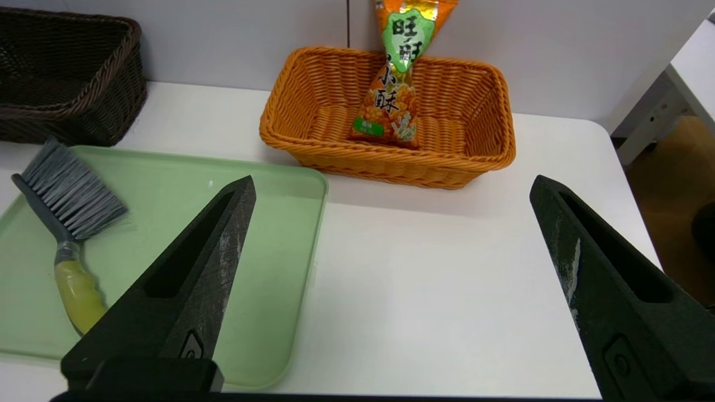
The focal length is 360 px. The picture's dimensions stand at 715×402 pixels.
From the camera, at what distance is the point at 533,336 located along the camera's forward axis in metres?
0.37

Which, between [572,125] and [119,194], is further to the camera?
[572,125]

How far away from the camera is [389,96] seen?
448mm

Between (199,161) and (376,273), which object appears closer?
(376,273)

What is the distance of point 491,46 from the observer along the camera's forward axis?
48.8 centimetres

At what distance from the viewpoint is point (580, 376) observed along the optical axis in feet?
1.14

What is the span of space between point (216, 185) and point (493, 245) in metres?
0.36

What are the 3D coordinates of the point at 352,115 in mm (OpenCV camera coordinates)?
(-12, -131, 543)

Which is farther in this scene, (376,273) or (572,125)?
(572,125)

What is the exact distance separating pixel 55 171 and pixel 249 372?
33.2cm

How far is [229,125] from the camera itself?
547mm

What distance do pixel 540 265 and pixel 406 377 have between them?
203 mm

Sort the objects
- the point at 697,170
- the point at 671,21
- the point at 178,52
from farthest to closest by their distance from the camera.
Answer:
the point at 697,170
the point at 178,52
the point at 671,21

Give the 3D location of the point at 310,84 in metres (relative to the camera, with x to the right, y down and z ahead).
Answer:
(-0.073, -0.174, 0.528)

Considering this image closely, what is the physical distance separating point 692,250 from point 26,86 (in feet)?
6.30

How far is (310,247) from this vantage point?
1.391 feet

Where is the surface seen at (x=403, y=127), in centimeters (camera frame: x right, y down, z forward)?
(5.6, -9.8, 47.1)

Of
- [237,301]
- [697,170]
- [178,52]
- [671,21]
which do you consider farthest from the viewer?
[697,170]

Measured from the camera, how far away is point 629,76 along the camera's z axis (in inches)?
19.87

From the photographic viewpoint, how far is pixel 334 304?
38.7 cm

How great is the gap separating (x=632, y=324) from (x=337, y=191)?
0.41 meters

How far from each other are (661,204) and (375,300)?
5.147ft

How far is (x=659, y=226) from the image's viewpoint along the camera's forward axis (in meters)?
1.36
